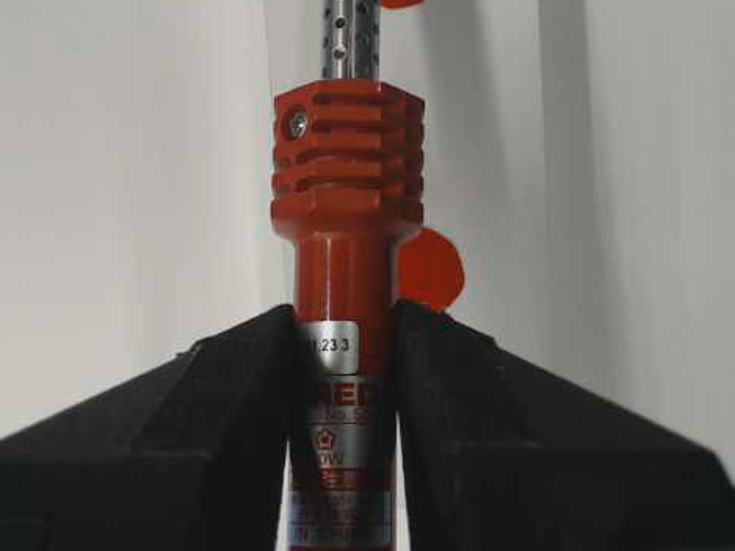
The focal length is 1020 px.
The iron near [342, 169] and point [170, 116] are 3.3 inches apart.
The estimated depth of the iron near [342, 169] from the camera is 6.0 inches.
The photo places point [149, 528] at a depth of 3.0 inches.
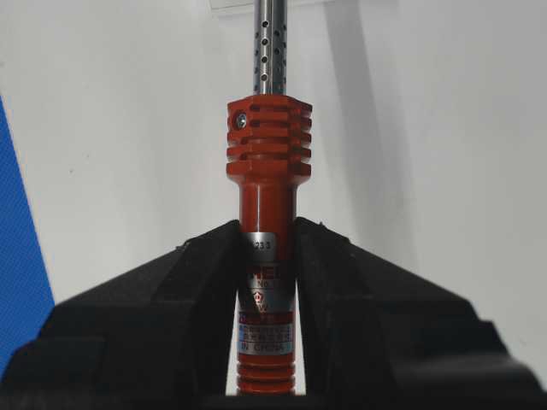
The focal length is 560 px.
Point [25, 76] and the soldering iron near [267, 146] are 4.5 inches apart.
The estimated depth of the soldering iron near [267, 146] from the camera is 6.0 inches.
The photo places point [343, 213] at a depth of 8.9 inches.
